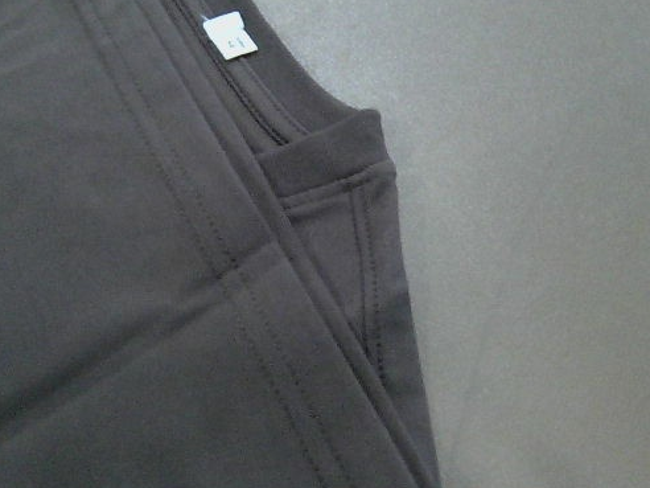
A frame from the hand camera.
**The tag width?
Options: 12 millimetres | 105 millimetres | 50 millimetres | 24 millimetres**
12 millimetres

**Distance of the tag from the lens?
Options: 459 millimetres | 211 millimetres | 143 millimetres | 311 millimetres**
211 millimetres

